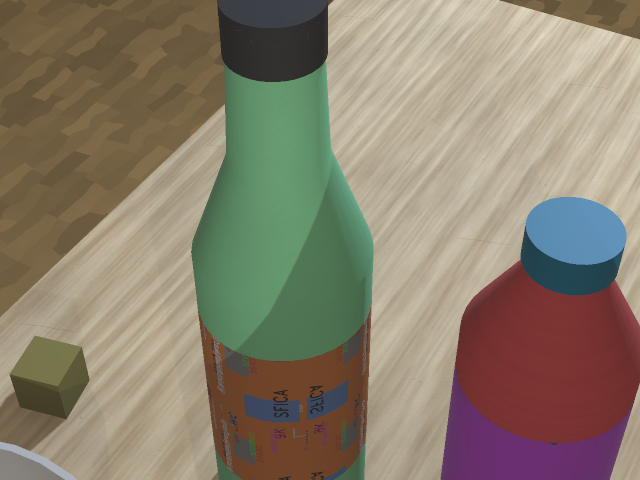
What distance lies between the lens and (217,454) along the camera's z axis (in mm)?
417

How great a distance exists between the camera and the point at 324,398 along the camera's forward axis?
36.9 cm

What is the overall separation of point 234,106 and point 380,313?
23.4 cm

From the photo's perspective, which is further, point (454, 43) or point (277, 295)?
point (454, 43)

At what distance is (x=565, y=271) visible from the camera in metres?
0.318

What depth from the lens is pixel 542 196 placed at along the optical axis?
58.2 centimetres

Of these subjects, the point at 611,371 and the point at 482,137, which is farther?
the point at 482,137

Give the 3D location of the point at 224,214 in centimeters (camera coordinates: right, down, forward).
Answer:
(-2.9, -0.8, 32.9)

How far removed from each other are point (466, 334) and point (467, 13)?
1.324 feet

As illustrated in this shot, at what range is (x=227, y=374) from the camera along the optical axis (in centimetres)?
36.6

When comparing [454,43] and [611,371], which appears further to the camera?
[454,43]

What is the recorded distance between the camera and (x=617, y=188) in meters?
0.586

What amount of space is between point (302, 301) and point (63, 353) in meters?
0.179

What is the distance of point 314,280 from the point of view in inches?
13.08

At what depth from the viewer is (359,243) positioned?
0.343 meters

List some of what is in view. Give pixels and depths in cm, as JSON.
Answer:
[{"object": "bottle", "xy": [283, 260], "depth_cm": 32.7}]

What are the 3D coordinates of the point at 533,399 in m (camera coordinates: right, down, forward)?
(0.067, 0.050, 0.338)

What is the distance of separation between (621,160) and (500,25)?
14.7cm
